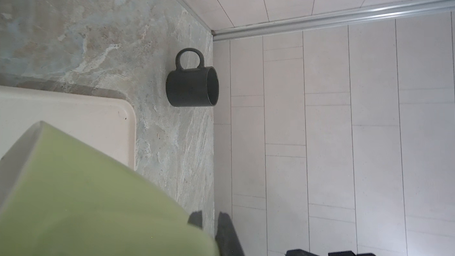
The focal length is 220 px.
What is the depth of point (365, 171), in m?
0.655
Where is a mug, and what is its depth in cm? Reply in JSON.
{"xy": [190, 83], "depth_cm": 45.3}
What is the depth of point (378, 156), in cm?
64.5
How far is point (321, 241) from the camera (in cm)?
68.5
